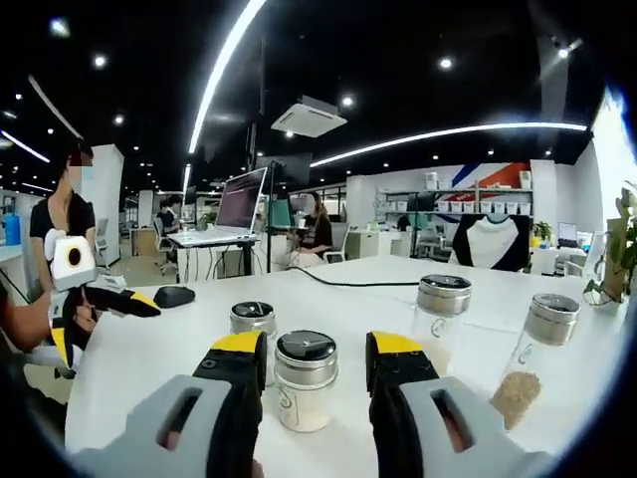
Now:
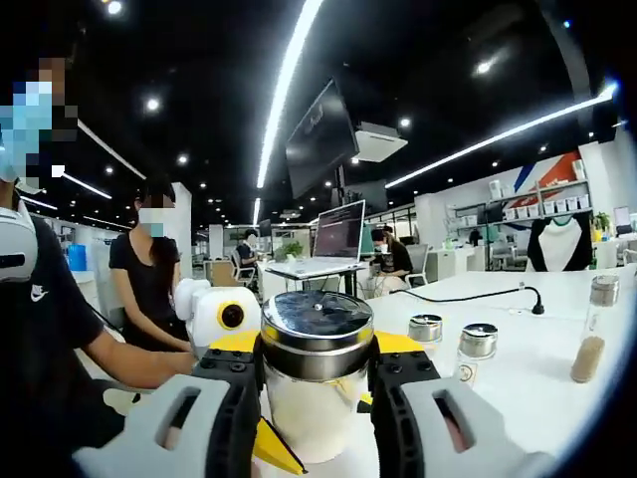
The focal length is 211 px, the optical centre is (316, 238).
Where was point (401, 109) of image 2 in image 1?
[346, 89]
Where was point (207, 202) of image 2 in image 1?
[139, 166]
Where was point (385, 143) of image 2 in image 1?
[323, 120]
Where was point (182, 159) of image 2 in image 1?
[118, 120]
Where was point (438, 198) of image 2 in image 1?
[371, 181]
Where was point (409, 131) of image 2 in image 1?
[351, 112]
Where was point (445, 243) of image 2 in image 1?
[370, 225]
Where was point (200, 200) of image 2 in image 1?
[132, 164]
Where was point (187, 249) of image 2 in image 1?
[114, 216]
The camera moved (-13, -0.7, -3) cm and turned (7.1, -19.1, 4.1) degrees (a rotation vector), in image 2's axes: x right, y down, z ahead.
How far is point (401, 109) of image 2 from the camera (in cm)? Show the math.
Match in image 1: (346, 89)
Lens distortion: too large to triangulate
Estimated depth ~ 259.3 cm
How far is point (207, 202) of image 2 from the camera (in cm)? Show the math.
Match in image 1: (139, 166)
Lens distortion: too large to triangulate
Estimated depth ~ 581.2 cm
